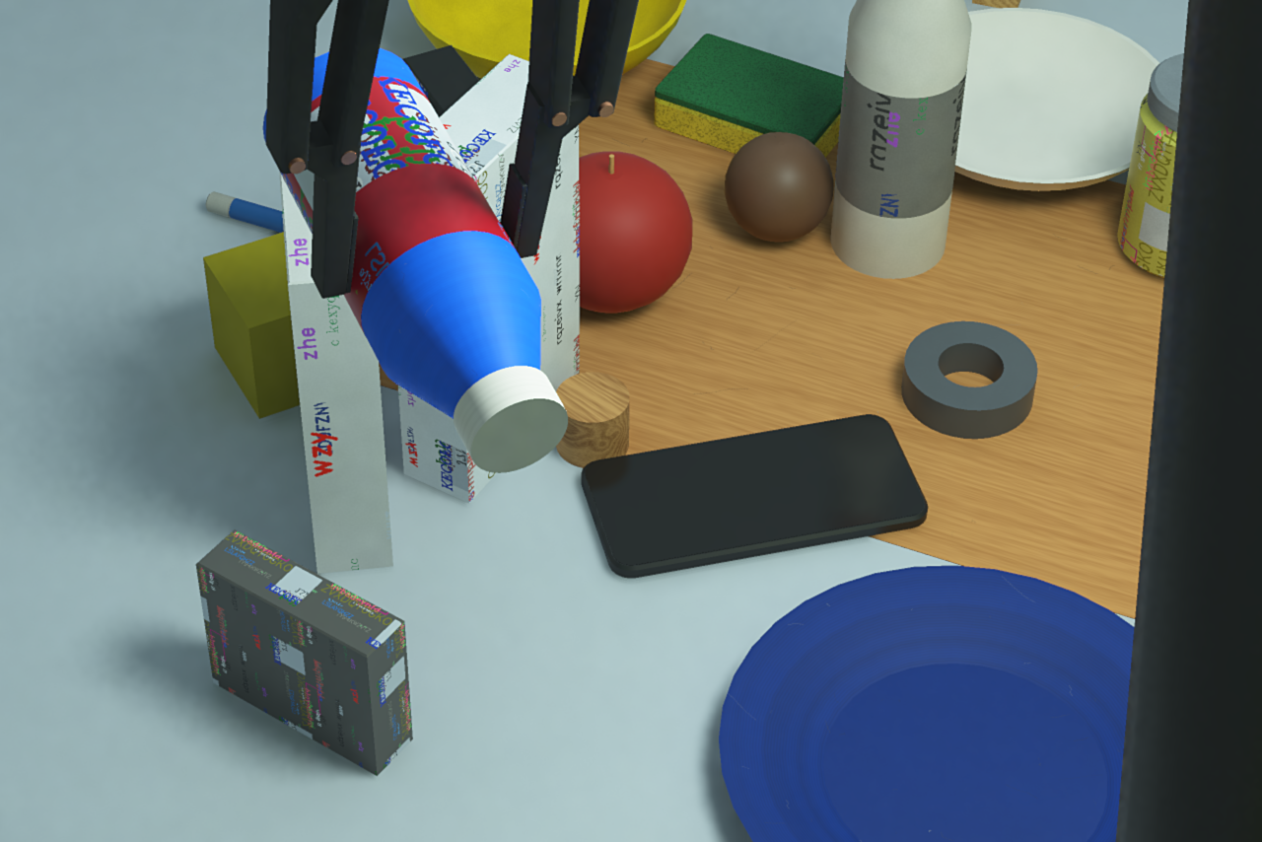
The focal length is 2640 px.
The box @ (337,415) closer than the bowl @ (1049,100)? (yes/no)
Yes.
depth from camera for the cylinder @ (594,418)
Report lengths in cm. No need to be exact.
Around 124 centimeters.
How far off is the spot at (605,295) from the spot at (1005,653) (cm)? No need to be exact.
Around 28 centimeters.
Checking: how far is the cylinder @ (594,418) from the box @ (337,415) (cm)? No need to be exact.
Around 15 centimeters.
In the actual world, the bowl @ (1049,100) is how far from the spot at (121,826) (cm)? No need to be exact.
Around 67 centimeters.
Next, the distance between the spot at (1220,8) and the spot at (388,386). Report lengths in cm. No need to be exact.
Around 82 centimeters.
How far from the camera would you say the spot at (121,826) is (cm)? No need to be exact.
Around 110 centimeters.
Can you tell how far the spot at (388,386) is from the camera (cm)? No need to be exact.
Around 130 centimeters.
